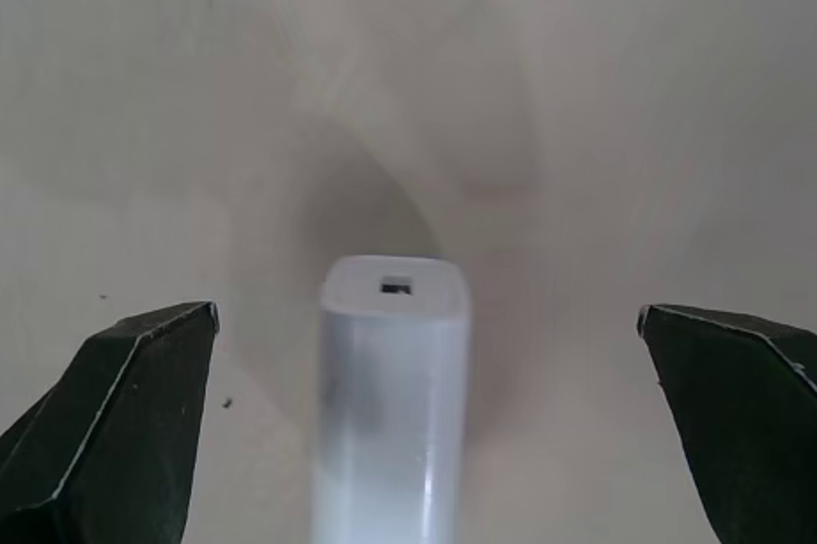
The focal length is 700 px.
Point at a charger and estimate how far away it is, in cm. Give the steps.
Position in the image: (392, 440)
Edges: (318, 424), (463, 430)
Apparent size = √((463 − 318)² + (430 − 424)²) = 145 px
Real size ≈ 2.2 cm
Depth = focal length × real size ÷ apparent size = 700 × 2.2 ÷ 145 = 10.6 cm
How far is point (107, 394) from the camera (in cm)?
6.9
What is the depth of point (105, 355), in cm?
7.5
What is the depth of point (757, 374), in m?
0.08
